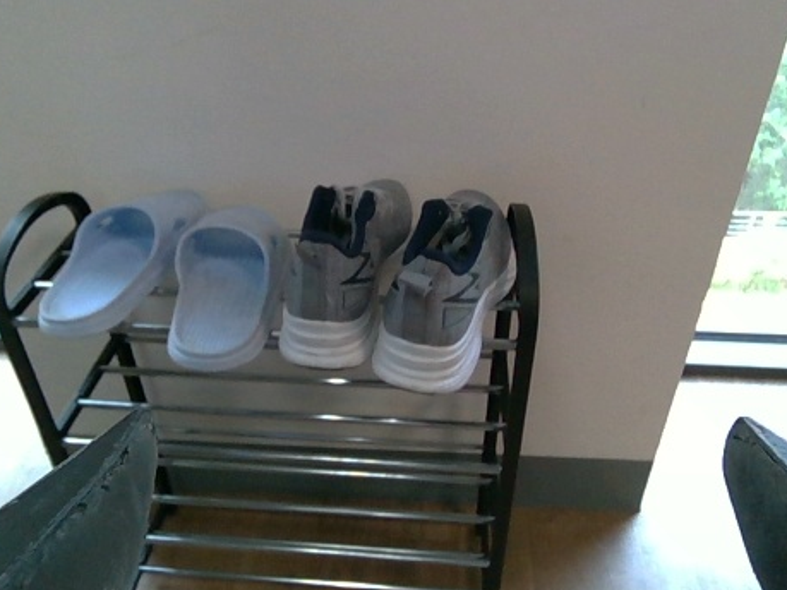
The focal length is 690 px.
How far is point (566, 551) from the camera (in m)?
0.903
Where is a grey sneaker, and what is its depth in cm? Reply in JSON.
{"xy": [357, 225], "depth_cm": 51.2}
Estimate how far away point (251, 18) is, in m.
0.551
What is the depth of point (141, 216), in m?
0.577
